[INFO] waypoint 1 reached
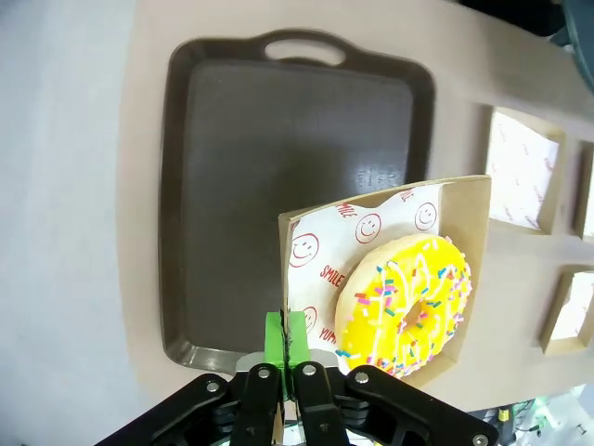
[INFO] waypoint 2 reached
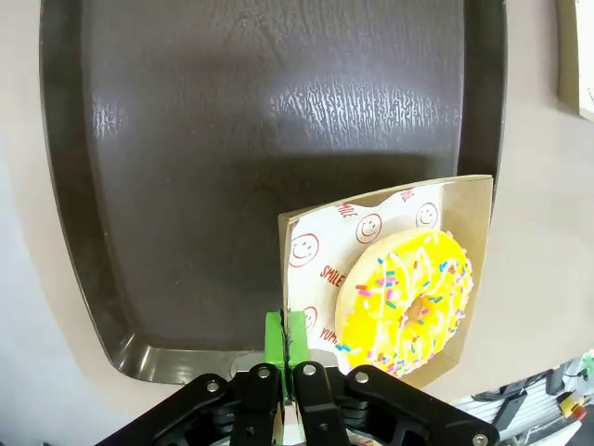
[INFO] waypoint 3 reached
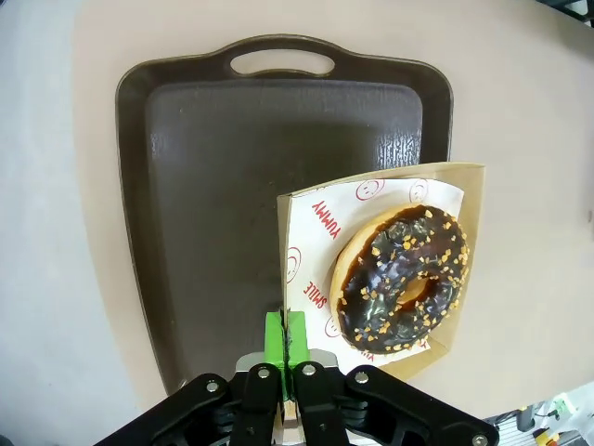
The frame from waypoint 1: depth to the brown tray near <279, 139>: 35 centimeters
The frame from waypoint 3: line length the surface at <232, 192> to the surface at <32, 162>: 24 centimeters
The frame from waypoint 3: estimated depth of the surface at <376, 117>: 28 centimeters
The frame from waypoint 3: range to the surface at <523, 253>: 33 centimeters
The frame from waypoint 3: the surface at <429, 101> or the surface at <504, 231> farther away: the surface at <504, 231>
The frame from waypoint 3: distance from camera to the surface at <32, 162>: 28 centimeters
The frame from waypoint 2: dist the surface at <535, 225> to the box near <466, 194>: 13 centimeters
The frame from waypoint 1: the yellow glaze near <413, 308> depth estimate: 19 centimeters
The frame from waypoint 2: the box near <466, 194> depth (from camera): 18 centimeters
